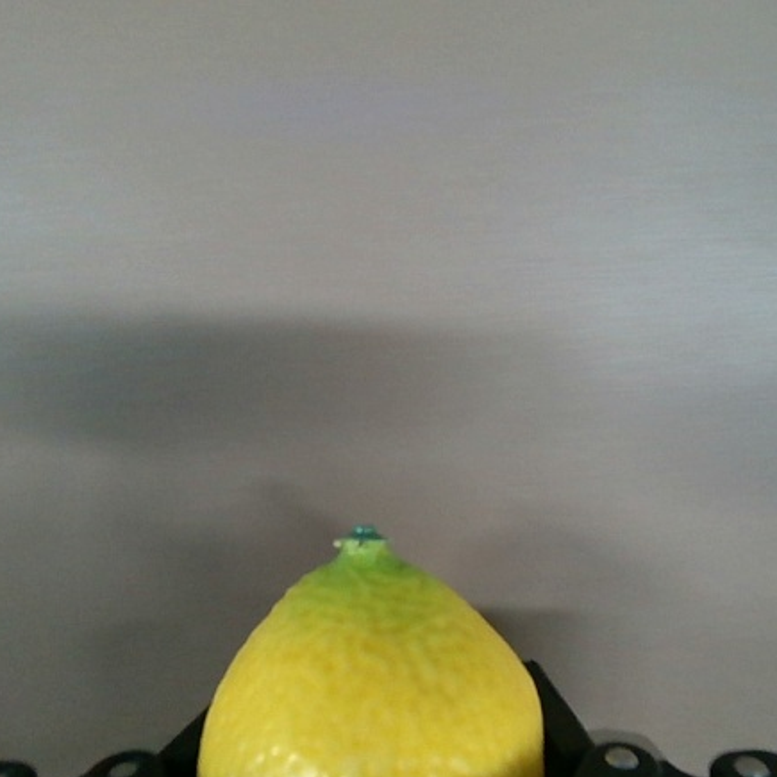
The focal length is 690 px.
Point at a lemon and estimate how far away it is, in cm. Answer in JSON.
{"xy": [372, 727], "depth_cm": 10.5}
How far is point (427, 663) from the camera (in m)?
0.11
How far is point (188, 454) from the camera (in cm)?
17.7
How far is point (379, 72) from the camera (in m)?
0.16
